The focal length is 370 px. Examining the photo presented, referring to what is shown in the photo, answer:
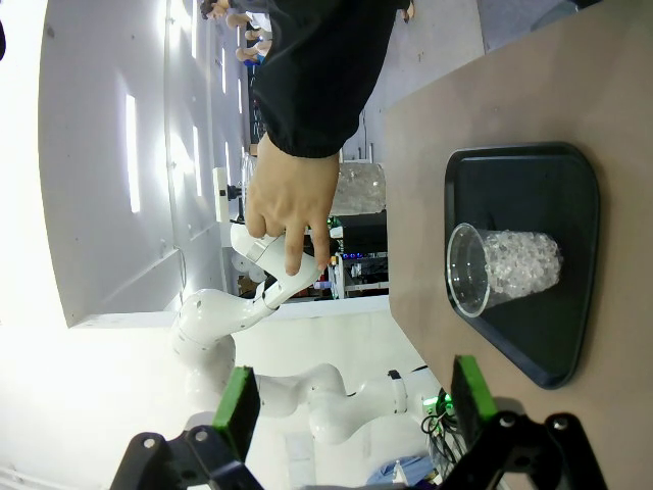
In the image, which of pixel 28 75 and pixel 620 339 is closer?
pixel 620 339

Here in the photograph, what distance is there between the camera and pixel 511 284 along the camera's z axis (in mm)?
317

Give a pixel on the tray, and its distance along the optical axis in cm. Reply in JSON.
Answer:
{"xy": [578, 204], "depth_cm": 30.6}

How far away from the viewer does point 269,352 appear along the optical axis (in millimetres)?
1091

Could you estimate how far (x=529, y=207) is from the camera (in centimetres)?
38.8

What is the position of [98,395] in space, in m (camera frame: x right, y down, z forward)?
(-0.773, 0.484, 1.076)

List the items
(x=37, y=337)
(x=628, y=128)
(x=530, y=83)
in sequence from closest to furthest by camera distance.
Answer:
1. (x=628, y=128)
2. (x=530, y=83)
3. (x=37, y=337)

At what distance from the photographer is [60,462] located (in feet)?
3.545

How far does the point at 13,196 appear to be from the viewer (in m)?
1.130

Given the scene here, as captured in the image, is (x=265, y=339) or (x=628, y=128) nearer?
(x=628, y=128)

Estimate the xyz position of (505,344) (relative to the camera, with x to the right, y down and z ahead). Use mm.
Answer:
(247, 117, 445)

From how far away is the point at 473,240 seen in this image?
1.157 feet

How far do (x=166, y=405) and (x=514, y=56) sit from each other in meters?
1.266

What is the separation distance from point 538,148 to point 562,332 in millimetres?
200

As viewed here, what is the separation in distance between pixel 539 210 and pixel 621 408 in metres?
0.235

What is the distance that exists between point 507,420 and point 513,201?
391 mm

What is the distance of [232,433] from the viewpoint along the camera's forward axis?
0.372ft

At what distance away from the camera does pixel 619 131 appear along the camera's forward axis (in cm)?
23.6
